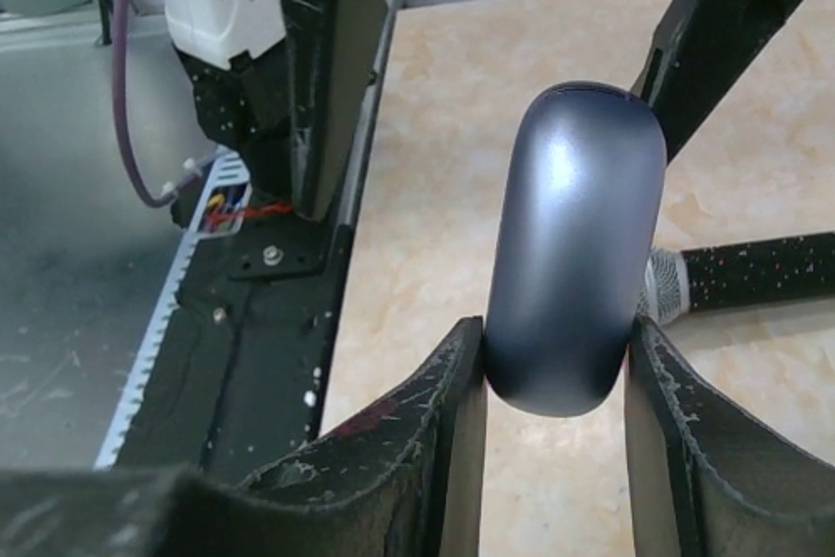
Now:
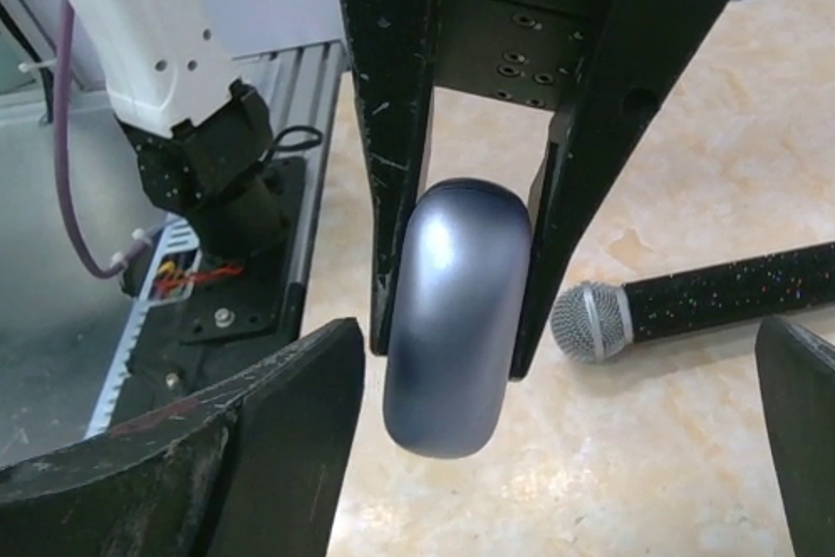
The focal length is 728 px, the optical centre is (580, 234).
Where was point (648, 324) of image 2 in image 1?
[706, 294]
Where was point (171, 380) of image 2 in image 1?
[218, 314]
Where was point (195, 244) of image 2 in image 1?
[245, 178]
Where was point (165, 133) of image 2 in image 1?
[222, 64]
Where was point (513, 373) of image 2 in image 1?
moved
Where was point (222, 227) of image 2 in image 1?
[273, 163]
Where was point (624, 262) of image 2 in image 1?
[682, 227]
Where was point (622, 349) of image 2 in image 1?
[677, 318]
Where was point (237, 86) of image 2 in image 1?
[296, 19]
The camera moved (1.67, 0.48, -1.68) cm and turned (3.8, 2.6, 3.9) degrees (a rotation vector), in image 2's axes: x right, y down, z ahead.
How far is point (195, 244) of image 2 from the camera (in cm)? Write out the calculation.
Same point in image 1: (245, 178)
Lens distortion: small
Corrected for the turn = (245, 178) rotated by (-3.8, -2.6, -3.9) degrees = (203, 250)
Parallax in x = 203 - 195 = 8 px, too small to triangulate
Depth by eye ≈ 58.8 cm
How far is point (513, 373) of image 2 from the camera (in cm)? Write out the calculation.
Same point in image 1: it moved, so can't triangulate
Depth by eye ≈ 18.0 cm
